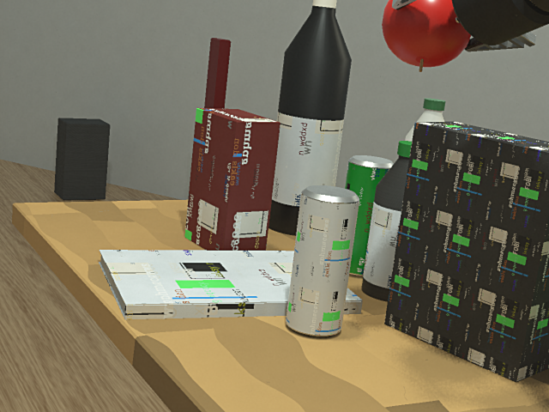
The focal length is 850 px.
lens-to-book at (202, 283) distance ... 845 millimetres
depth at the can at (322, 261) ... 756 millimetres
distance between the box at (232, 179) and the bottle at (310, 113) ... 177 millimetres
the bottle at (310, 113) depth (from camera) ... 1076 millimetres
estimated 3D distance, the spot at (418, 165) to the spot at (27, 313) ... 2161 millimetres
